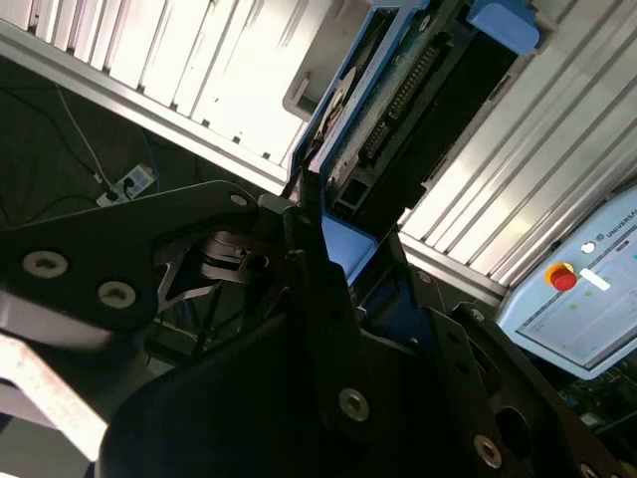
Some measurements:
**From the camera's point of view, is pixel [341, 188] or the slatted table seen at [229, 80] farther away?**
the slatted table seen at [229, 80]

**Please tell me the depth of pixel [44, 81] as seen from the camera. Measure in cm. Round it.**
about 122 cm

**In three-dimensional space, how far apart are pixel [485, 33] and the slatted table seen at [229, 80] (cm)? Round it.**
about 39 cm

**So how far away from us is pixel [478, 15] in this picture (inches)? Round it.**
about 4 in

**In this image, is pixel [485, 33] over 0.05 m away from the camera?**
yes

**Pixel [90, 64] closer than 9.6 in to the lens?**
no

